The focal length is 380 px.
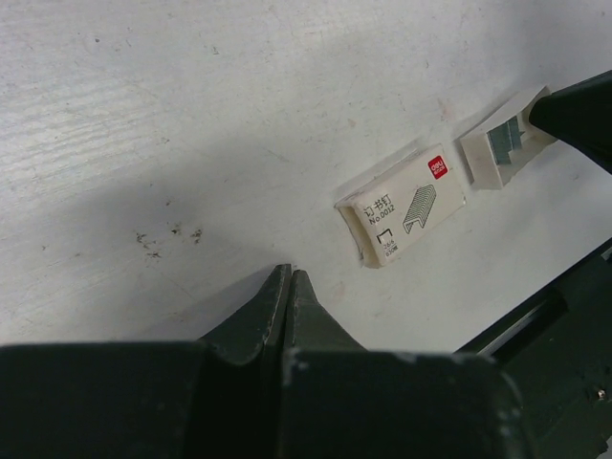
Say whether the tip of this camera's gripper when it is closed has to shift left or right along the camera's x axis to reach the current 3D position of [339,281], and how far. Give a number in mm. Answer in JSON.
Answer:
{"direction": "right", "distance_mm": 21}

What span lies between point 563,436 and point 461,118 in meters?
0.236

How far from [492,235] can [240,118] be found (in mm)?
152

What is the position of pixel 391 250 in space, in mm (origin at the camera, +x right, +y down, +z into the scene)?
(36, 7, 154)

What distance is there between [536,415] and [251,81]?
269 mm

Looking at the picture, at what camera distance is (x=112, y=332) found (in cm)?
12.7

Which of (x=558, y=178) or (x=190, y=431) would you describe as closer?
(x=190, y=431)

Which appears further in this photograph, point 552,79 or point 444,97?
point 552,79

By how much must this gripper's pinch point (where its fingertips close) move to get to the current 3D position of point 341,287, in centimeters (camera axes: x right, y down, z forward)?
(2.2, 0.7, 1.7)

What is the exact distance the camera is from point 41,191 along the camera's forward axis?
0.373 feet

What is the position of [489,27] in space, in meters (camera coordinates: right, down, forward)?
(0.094, -0.105, 0.189)

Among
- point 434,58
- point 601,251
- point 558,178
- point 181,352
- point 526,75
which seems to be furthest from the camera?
point 601,251

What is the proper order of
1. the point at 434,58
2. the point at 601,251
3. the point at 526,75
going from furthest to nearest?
the point at 601,251, the point at 526,75, the point at 434,58

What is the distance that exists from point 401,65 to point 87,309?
159 millimetres

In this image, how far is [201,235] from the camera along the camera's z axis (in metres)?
0.137

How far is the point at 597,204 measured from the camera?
0.828 feet

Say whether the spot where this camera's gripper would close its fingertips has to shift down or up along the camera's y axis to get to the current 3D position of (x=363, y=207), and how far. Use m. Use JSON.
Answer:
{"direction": "up", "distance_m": 0.028}

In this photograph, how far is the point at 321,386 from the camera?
0.031m

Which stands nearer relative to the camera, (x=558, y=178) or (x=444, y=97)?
(x=444, y=97)

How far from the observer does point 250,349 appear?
0.072 metres

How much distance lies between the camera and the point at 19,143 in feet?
0.360

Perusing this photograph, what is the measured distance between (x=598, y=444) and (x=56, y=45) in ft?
1.334

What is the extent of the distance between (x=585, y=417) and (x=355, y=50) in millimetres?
302

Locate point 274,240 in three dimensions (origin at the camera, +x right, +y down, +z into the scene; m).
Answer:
(-0.012, 0.003, 0.150)

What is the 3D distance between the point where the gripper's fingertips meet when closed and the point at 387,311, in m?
0.058

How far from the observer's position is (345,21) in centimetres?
15.3

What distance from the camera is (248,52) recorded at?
0.137 m
